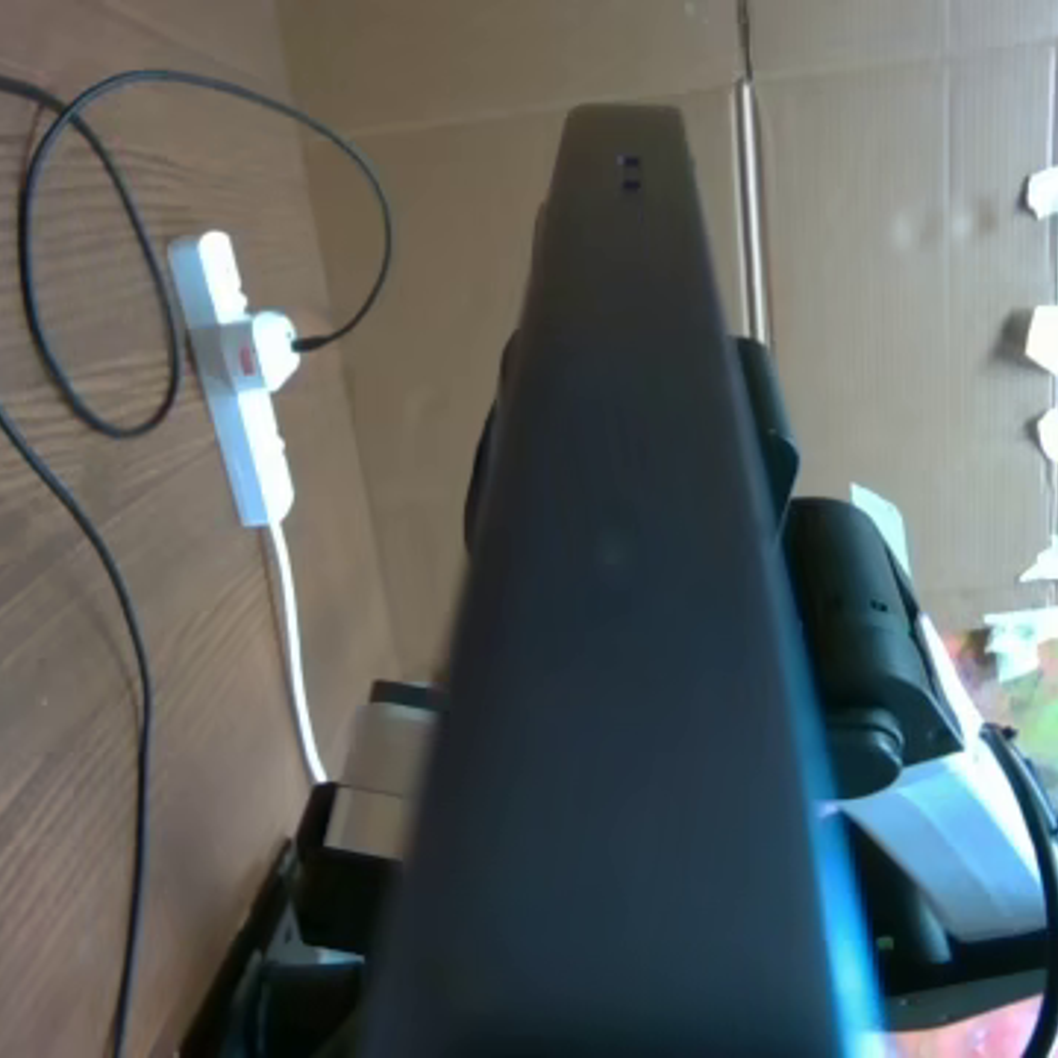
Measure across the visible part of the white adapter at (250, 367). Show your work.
True size: about 20.2 cm
Edge pixels: (213, 233), (290, 508)
Size in pixels = sqrt((290 - 213)^2 + (508 - 233)^2) = 286 px
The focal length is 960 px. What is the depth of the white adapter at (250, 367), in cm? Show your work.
Depth = focal length * true size / size in pixels = 960 * 20.2 / 286 = 67.8 cm
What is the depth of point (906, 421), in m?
1.006
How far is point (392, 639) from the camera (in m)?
1.082
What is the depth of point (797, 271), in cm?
96.4
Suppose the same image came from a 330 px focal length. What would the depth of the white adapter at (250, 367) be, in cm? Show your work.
Depth = focal length * true size / size in pixels = 330 * 20.2 / 286 = 23.3 cm
